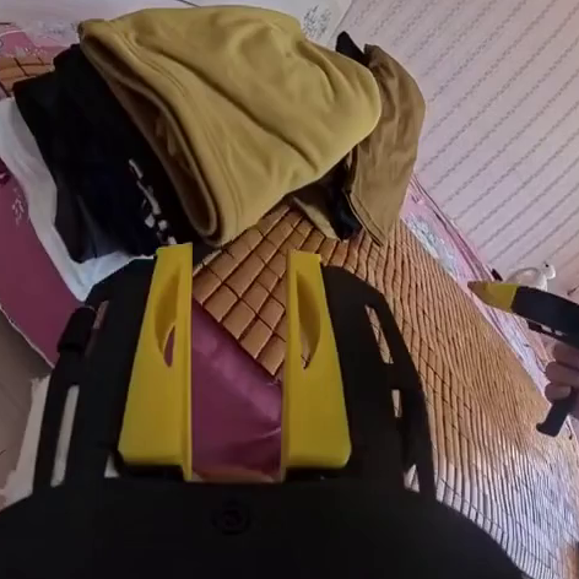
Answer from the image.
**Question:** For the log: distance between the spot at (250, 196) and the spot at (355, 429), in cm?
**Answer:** 23.1 cm

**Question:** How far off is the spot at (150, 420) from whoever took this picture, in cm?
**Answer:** 6.6 cm

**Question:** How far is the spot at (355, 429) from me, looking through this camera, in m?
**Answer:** 0.071 m

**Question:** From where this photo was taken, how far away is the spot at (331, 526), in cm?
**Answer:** 5.0 cm

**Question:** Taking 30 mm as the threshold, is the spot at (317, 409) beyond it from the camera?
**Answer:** yes

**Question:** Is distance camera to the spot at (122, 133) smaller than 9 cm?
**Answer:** no

